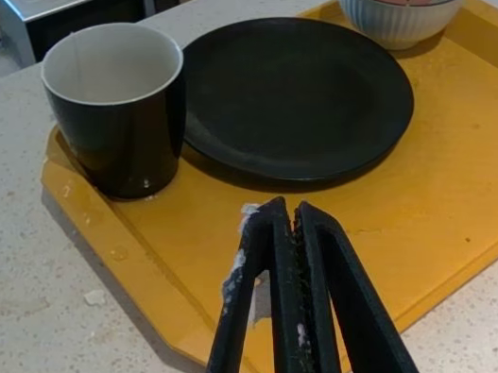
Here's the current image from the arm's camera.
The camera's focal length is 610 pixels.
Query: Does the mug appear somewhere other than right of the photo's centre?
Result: yes
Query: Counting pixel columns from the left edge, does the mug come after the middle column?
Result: no
